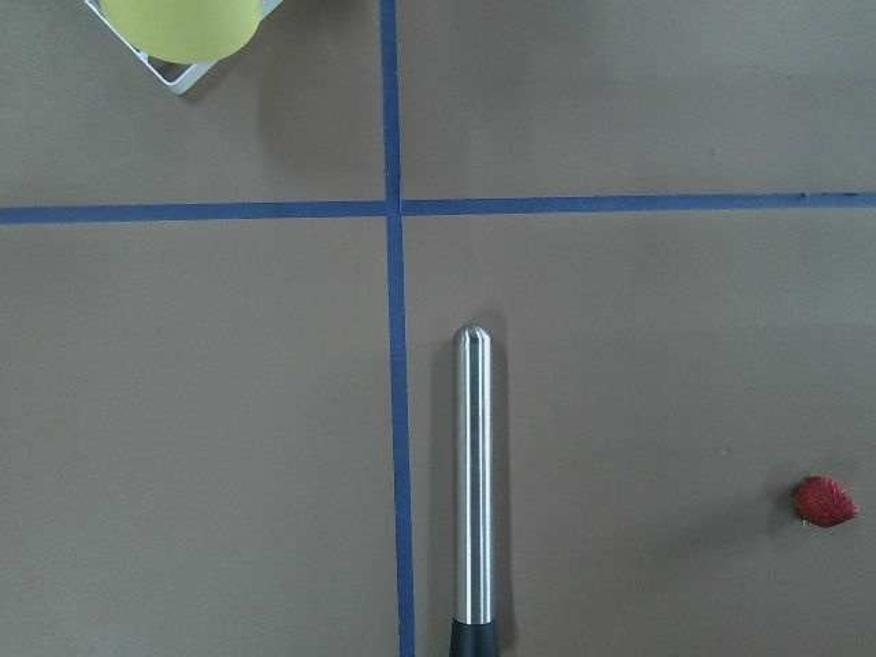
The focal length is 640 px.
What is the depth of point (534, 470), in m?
0.393
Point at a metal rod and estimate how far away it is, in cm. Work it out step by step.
Location: (472, 341)
Opposite edges: (474, 326), (474, 623)
Apparent span = 623 - 326 = 297 px
Physical span ≈ 17.2 cm
Distance = focal length × physical span / apparent span = 640 × 17.2 / 297 = 37.1 cm
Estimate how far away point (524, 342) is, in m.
0.394
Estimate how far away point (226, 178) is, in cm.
38.5
